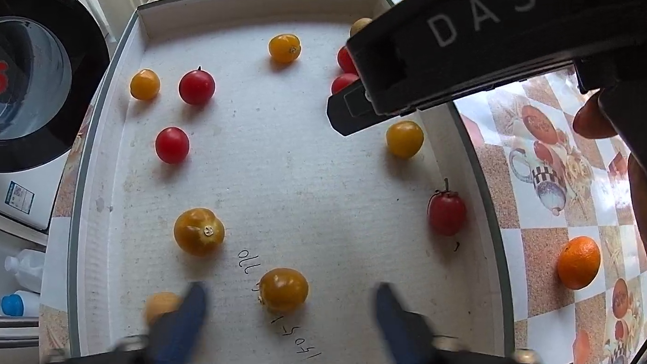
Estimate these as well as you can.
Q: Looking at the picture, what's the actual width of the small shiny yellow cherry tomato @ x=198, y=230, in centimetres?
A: about 2.2 centimetres
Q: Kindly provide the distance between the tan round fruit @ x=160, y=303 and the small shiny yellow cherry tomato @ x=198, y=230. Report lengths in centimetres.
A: about 4.1 centimetres
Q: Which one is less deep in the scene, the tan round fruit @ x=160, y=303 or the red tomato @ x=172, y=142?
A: the tan round fruit
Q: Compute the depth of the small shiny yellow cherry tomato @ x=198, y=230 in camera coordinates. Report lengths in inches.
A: about 4.9 inches
